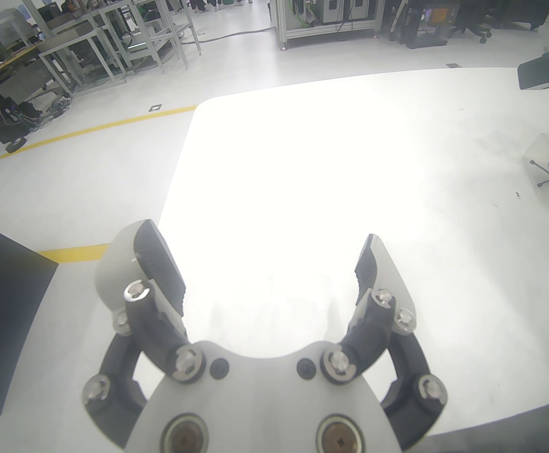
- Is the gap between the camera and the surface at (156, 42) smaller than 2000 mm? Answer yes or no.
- no
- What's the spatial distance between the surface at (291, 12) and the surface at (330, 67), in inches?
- The distance from the surface at (291, 12) to the surface at (330, 67) is 37.8 in.
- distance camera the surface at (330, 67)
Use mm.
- Along the camera's viewing axis, the surface at (330, 67) is 2115 mm out.
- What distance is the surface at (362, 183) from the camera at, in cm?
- The camera sees the surface at (362, 183) at a depth of 28.3 cm.
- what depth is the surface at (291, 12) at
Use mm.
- The camera sees the surface at (291, 12) at a depth of 2286 mm.
